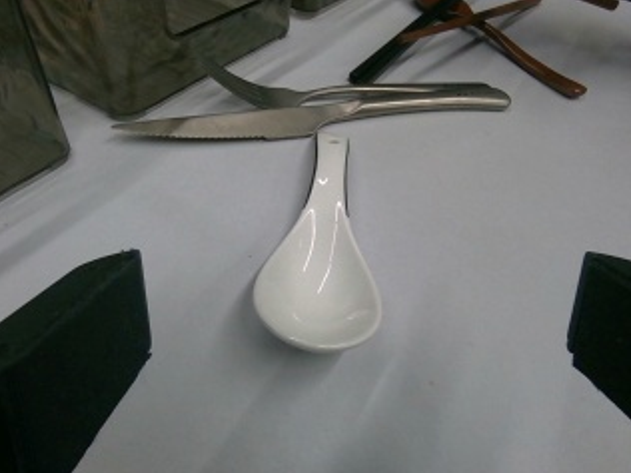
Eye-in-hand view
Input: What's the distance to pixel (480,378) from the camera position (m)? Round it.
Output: 0.15
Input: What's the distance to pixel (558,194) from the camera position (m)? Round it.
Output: 0.22
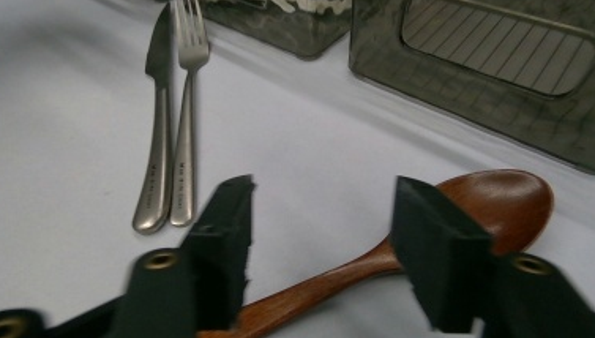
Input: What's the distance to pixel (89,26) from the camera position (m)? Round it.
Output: 0.31
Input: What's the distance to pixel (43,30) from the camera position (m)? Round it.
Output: 0.31
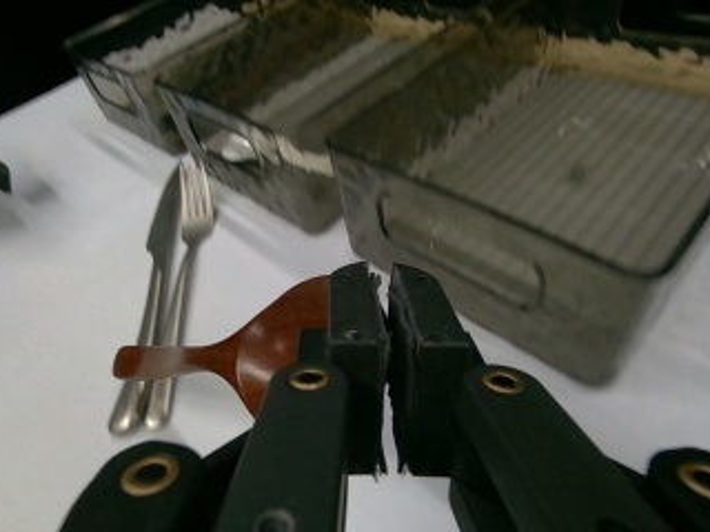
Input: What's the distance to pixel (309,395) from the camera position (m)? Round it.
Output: 0.07
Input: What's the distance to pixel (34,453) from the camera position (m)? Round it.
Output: 0.23
